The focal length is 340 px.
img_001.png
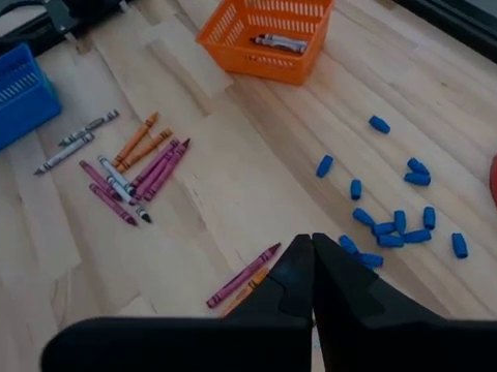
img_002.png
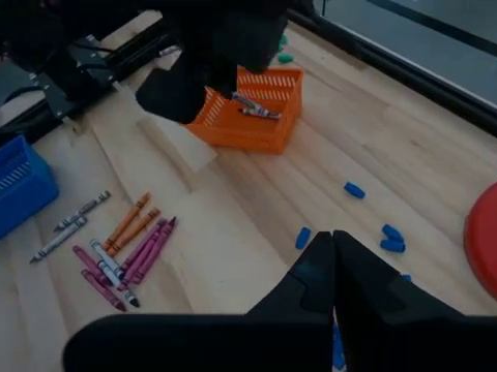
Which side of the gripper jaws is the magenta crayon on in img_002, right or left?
left
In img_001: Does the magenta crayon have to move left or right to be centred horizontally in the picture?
right
